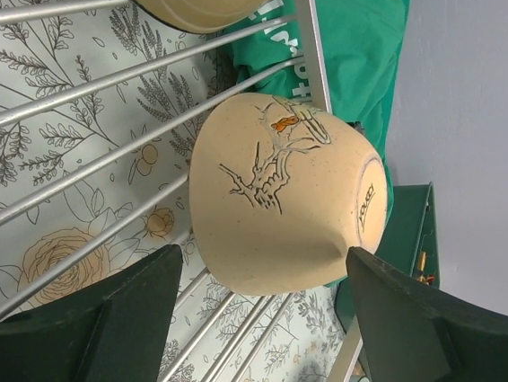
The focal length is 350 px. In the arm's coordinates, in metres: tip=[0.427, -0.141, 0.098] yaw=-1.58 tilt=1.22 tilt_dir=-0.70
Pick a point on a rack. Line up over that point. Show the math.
Rack: at (20, 13)
Spot straight below the gripper: (262, 255)
Offset right in the picture ~ -0.073 m
Offset up in the picture ~ 0.078 m
Picture right, in the arm's axes = (cos(yaw), sin(yaw)) = (cos(-1.58), sin(-1.58)) = (-0.009, -1.000)
Picture up, in the arm's axes = (-sin(yaw), cos(yaw)) = (1.000, -0.009)
Move = offset right * picture right + offset up * picture up = -0.073 * (-0.009, -1.000) + 0.078 * (1.000, -0.009) = (0.079, 0.072) m
Target = tip + move = (0.427, -0.141) + (0.079, 0.072) = (0.506, -0.069) m
Distance to move = sqrt(0.079**2 + 0.072**2) = 0.107 m
Lined up before the move (within 0.02 m)? 0.107 >= 0.02, so no
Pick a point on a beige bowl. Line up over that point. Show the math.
Beige bowl: at (287, 184)
Spot straight below the gripper: (262, 255)
Offset right in the picture ~ -0.005 m, after correcting for the viewing angle (in raw pixels, the point is right of the landing spot)
Offset up in the picture ~ 0.030 m
Picture right, in the arm's axes = (cos(yaw), sin(yaw)) = (cos(-1.58), sin(-1.58)) = (-0.009, -1.000)
Picture up, in the arm's axes = (-sin(yaw), cos(yaw)) = (1.000, -0.009)
Move = offset right * picture right + offset up * picture up = -0.005 * (-0.009, -1.000) + 0.030 * (1.000, -0.009) = (0.030, 0.005) m
Target = tip + move = (0.427, -0.141) + (0.030, 0.005) = (0.457, -0.136) m
Distance to move = sqrt(0.030**2 + 0.005**2) = 0.030 m
Lined up before the move (within 0.02 m)? 0.030 >= 0.02, so no
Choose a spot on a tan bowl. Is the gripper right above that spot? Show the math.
Tan bowl: at (197, 13)
Spot straight below the gripper: (262, 255)
Offset right in the picture ~ -0.028 m
Offset up in the picture ~ 0.090 m
Picture right, in the arm's axes = (cos(yaw), sin(yaw)) = (cos(-1.58), sin(-1.58)) = (-0.009, -1.000)
Picture up, in the arm's axes = (-sin(yaw), cos(yaw)) = (1.000, -0.009)
Move = offset right * picture right + offset up * picture up = -0.028 * (-0.009, -1.000) + 0.090 * (1.000, -0.009) = (0.090, 0.027) m
Target = tip + move = (0.427, -0.141) + (0.090, 0.027) = (0.517, -0.114) m
Distance to move = sqrt(0.090**2 + 0.027**2) = 0.094 m
Lined up (within 0.02 m)? 0.094 >= 0.02, so no
